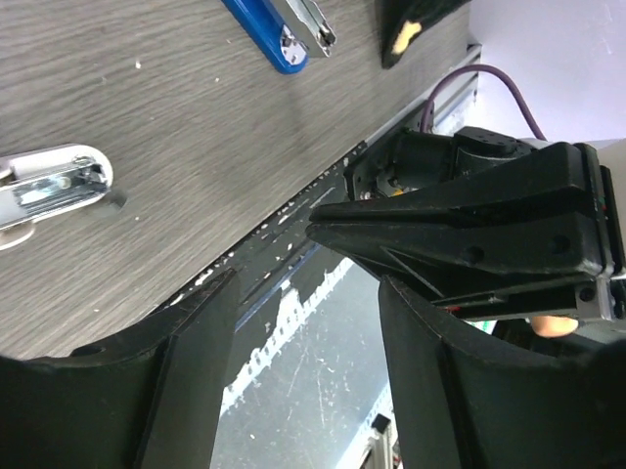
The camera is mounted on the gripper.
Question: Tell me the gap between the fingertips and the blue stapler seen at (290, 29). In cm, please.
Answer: 16.6 cm, roughly.

